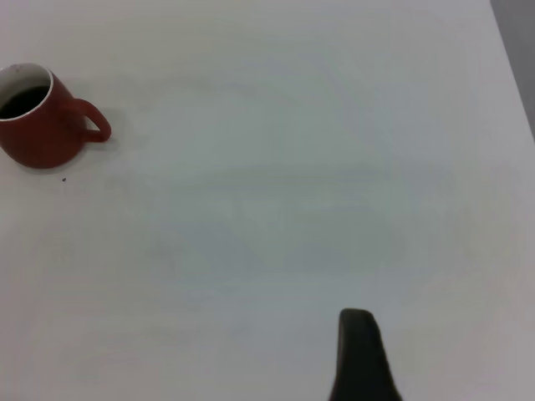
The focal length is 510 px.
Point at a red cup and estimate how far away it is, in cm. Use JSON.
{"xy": [38, 125], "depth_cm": 51.9}
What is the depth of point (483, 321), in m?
0.471
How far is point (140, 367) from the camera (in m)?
0.464
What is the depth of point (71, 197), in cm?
55.8
